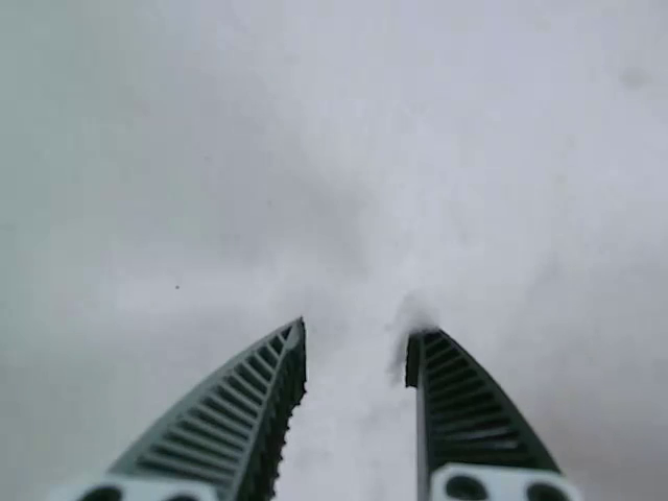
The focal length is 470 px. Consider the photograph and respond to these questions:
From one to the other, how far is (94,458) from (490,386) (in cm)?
12.3

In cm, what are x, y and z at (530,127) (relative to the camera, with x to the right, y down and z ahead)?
(5.7, -3.2, 13.1)

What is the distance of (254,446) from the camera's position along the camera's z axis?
89 millimetres

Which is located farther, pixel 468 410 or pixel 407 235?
pixel 407 235

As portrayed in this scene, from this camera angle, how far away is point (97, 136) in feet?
0.411

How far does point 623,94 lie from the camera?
0.426ft

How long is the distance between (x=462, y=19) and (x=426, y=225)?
0.055 metres

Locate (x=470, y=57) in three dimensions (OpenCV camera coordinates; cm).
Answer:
(3.8, -4.9, 12.5)

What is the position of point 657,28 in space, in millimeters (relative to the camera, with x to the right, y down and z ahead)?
(89, -58, 126)

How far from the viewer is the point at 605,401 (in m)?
0.151

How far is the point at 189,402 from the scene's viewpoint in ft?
0.325

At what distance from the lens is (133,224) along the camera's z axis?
0.132 m

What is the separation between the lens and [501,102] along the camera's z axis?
12.9cm

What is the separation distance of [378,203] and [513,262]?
0.044m

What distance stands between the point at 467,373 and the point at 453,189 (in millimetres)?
51

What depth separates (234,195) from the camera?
13.2 centimetres

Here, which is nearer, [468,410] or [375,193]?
[468,410]

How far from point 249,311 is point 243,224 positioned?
1.04 inches

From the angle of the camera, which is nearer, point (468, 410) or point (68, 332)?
point (468, 410)

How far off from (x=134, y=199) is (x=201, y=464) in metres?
0.076

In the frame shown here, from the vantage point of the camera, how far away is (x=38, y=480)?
5.91 inches
